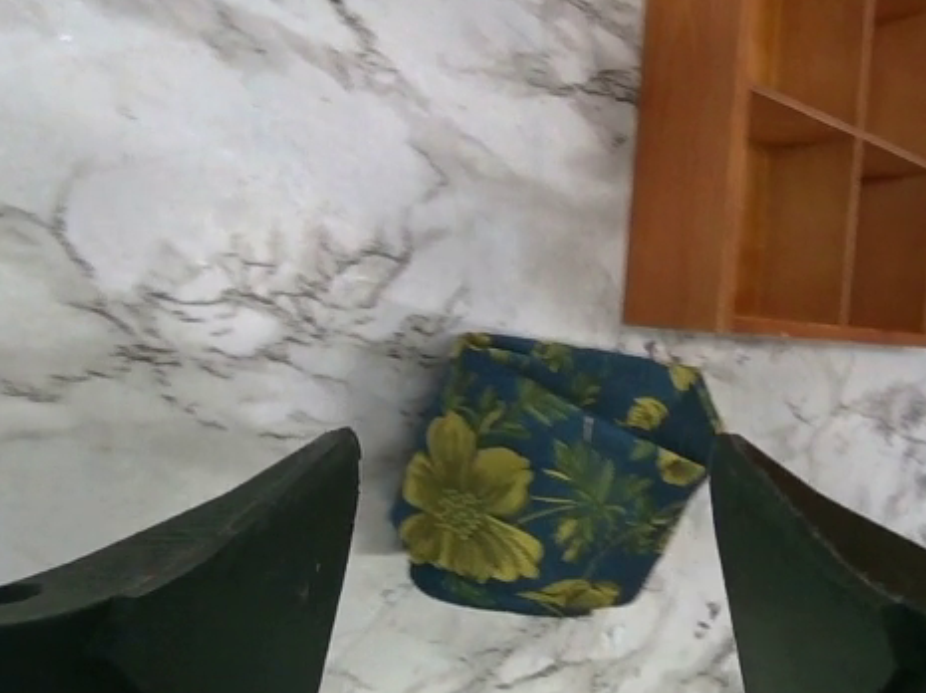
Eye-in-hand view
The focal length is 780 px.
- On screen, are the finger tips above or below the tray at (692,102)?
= below
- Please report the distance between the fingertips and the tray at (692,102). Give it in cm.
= 18.8
